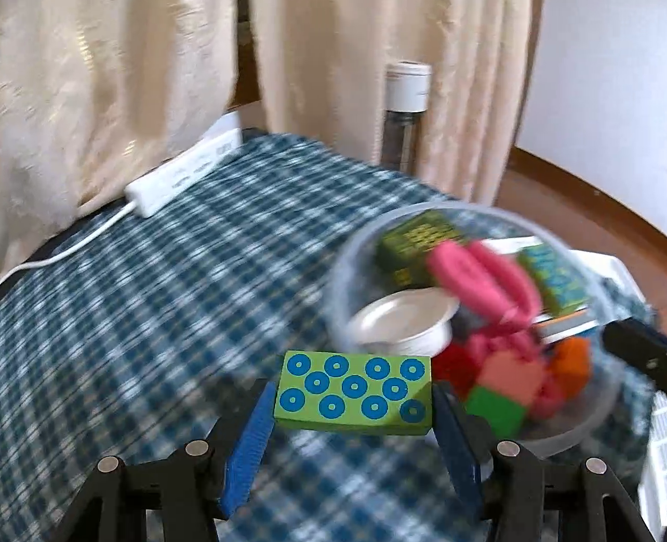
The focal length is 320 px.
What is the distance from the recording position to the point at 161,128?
0.304 m

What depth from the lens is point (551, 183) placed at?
199.8cm

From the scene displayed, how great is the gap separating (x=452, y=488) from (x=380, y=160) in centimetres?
59.8

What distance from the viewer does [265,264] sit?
0.268 m

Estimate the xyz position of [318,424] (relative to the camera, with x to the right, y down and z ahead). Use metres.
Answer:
(-0.006, 0.056, 0.107)

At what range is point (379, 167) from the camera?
1.287 feet

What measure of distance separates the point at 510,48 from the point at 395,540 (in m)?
1.414

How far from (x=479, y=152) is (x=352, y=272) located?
114.5 cm

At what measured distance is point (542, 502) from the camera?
0.045m

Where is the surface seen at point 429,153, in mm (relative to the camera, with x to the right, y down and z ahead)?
(265, -336, 832)

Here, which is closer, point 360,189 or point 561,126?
point 360,189

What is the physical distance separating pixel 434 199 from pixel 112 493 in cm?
35.6

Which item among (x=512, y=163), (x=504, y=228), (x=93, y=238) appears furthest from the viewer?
(x=512, y=163)

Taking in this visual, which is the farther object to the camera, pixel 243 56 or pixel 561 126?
pixel 561 126

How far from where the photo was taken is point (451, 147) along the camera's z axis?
41.23 inches

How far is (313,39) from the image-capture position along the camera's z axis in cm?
43.1

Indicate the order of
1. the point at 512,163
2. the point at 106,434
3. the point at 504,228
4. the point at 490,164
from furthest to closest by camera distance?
1. the point at 512,163
2. the point at 490,164
3. the point at 504,228
4. the point at 106,434

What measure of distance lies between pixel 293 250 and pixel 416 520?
22.6 centimetres

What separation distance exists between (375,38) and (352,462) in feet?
1.768

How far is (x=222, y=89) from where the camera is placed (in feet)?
1.141

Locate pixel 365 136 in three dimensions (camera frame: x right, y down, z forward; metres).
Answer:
(0.055, -0.243, 0.539)

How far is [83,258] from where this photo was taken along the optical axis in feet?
0.971

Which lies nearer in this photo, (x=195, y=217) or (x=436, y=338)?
(x=436, y=338)
